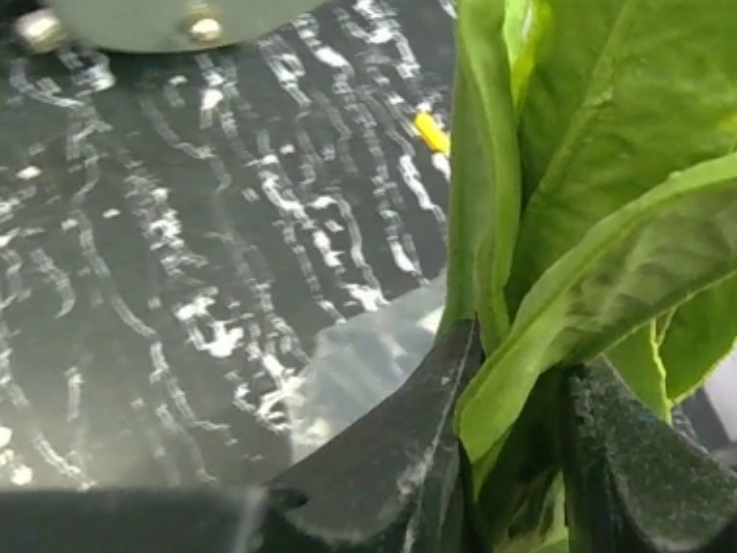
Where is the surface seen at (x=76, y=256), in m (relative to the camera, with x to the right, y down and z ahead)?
(-0.161, -0.013, 0.511)

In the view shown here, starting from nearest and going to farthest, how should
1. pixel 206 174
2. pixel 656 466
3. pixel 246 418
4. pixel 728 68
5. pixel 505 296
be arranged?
pixel 656 466 < pixel 728 68 < pixel 505 296 < pixel 246 418 < pixel 206 174

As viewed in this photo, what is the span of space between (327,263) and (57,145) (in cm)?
19.0

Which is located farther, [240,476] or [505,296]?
[240,476]

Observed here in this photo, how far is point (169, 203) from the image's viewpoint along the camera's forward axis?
0.564 m

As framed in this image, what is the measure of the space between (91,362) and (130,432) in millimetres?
43

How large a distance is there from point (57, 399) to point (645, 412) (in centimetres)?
42.6

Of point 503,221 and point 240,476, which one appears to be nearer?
point 503,221

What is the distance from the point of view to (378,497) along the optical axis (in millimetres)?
74

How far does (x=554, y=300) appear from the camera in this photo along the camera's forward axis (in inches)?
4.42

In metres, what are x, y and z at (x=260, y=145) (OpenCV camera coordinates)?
(-0.076, -0.096, 0.631)

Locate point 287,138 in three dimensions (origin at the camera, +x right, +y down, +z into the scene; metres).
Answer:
(-0.058, -0.105, 0.650)

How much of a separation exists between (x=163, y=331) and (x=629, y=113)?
44.1 centimetres

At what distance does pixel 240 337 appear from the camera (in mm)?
554

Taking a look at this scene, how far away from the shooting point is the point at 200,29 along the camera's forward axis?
558mm

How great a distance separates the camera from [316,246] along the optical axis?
2.042 feet

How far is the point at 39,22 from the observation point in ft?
1.749

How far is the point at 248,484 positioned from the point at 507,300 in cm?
41.3

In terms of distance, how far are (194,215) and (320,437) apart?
165mm

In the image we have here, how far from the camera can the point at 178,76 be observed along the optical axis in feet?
2.011

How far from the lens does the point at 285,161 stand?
640mm

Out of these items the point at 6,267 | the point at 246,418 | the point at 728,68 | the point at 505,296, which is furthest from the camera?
the point at 246,418

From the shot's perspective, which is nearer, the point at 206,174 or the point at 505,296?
the point at 505,296
